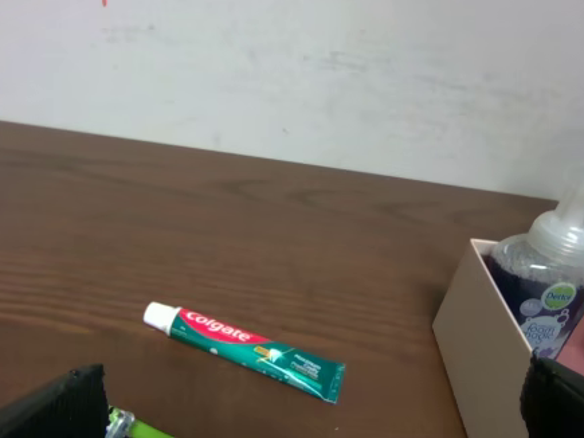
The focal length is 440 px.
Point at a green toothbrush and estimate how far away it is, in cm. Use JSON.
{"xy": [140, 434], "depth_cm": 24.2}
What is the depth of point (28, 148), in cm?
51.5
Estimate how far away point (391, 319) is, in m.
0.373
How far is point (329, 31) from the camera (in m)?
0.521
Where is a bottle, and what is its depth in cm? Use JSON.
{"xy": [547, 270], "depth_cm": 28.4}
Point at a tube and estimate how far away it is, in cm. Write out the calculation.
Position in the image: (310, 374)
Edges: (144, 315), (340, 384)
Span in the image = √((340 - 144)² + (384 - 315)²) = 208 px
Physical span ≈ 14.6 cm
Distance = focal length × physical span / span in the image = 440 × 14.6 / 208 = 30.9 cm
